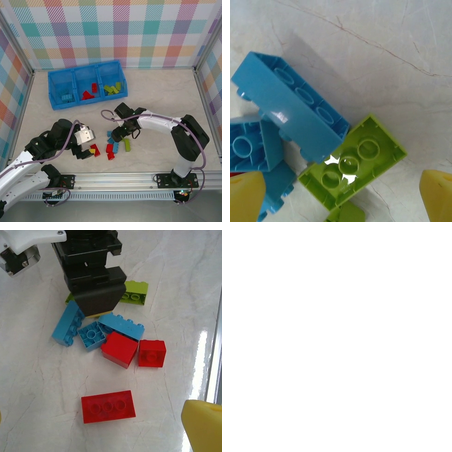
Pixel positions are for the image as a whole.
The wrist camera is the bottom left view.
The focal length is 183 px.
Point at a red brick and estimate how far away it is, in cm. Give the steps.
Position in the image: (108, 406)
Edge pixels: (82, 410), (133, 403)
Apparent size = sqrt((133 - 82)**2 + (410 - 403)**2) = 51 px
Physical size ~ 6.4 cm
Distance = focal length * physical size / apparent size = 183 * 6.4 / 51 = 23.0 cm
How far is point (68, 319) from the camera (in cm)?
26.7
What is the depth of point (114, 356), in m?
0.236
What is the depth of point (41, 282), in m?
0.341
